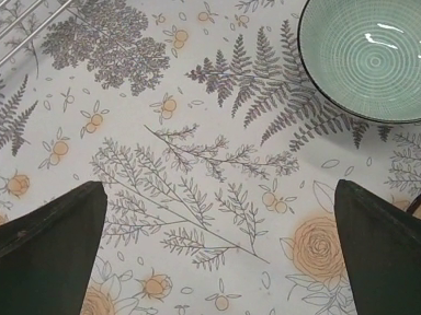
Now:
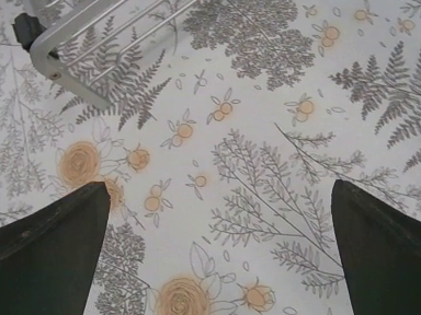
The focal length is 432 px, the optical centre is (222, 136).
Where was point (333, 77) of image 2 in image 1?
[189, 74]
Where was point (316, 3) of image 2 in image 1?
[163, 11]
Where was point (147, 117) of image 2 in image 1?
[20, 143]
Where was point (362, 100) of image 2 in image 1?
[216, 90]
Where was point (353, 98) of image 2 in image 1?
[209, 90]
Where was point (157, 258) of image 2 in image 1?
hidden
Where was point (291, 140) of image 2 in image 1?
[161, 137]
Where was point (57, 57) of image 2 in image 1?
out of view
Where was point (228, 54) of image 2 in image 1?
[90, 69]
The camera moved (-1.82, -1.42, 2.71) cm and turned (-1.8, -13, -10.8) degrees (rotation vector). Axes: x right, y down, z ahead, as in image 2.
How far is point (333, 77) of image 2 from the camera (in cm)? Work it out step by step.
Match in image 1: (189, 74)
Lens distortion: small
Corrected for the turn = (189, 74) rotated by (1.8, 13, 10.8) degrees = (301, 63)
Shift in x = 301 - 333 = -32 px
Pixels from centre = 301 - 222 = 79 px
Depth = (focal length * move right - pixels from centre * move ahead) / shift = (432 * (-1.82) - 79 * 2.71) / (-32) = (-786.24 - 214.09) / (-32) = -1000.33 / (-32) = 31.3 cm
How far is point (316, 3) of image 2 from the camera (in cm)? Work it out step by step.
Match in image 1: (163, 11)
Lens distortion: small
Corrected for the turn = (163, 11) rotated by (1.8, 13, 10.8) degrees = (287, -4)
Shift in x = 287 - 316 = -29 px
Pixels from centre = 287 - 222 = 65 px
Depth = (focal length * move right - pixels from centre * move ahead) / shift = (432 * (-1.82) - 65 * 2.71) / (-29) = (-786.24 - 176.15) / (-29) = -962.39 / (-29) = 33.2 cm
